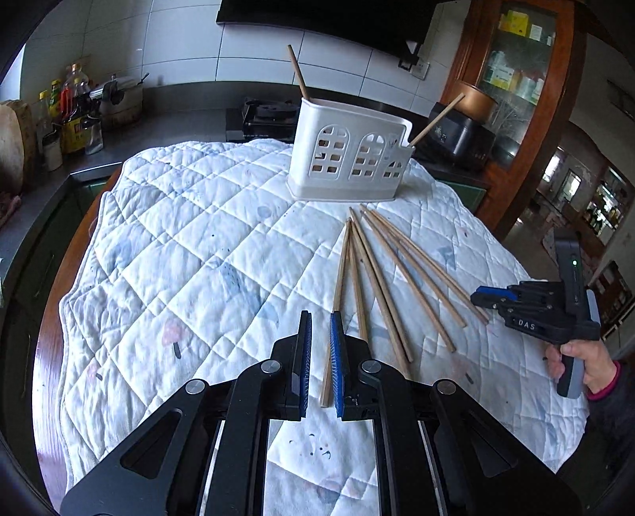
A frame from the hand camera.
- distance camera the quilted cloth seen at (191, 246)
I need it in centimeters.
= 24.6
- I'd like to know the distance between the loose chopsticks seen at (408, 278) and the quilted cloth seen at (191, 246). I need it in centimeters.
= 25.3
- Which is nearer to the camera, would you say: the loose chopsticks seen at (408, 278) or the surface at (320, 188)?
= loose chopsticks seen at (408, 278)
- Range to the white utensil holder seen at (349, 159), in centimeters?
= 32.6
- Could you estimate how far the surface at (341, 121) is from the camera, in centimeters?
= 27.8
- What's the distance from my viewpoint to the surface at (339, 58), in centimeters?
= 81.5
